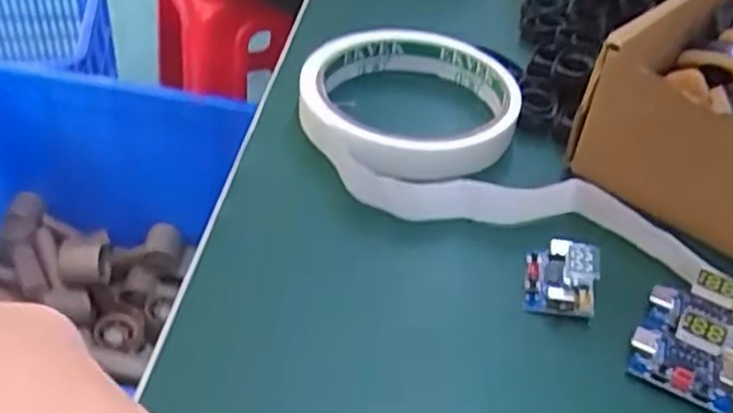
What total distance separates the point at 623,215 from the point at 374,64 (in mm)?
138

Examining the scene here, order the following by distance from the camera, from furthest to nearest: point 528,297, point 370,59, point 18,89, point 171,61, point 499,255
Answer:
1. point 171,61
2. point 18,89
3. point 370,59
4. point 499,255
5. point 528,297

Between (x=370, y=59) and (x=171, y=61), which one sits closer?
(x=370, y=59)

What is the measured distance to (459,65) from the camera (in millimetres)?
335

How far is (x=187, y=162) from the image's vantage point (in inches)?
37.75

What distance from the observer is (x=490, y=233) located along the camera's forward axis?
26.2 cm

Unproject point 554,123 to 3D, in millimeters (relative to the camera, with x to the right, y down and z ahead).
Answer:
(81, -36, 311)

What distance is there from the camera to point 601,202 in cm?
26.0

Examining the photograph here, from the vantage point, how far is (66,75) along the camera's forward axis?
952mm

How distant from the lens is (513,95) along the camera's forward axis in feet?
0.985

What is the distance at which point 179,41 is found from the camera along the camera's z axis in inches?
45.44

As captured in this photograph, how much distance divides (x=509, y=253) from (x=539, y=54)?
0.426ft

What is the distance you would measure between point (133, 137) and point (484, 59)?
74.4 cm

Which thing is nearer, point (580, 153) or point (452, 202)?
point (452, 202)

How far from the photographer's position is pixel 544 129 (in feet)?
1.019

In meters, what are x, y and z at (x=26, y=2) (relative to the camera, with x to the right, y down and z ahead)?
(-0.574, -0.345, 1.218)

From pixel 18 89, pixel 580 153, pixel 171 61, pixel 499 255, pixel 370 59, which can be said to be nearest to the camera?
pixel 499 255

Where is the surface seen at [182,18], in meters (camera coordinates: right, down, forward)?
(-0.276, -0.283, 1.085)

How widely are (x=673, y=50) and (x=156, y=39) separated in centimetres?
105.6

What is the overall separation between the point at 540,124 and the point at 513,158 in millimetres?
26

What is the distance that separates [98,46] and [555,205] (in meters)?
1.126

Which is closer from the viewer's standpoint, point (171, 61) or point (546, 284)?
point (546, 284)

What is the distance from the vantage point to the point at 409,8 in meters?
0.447
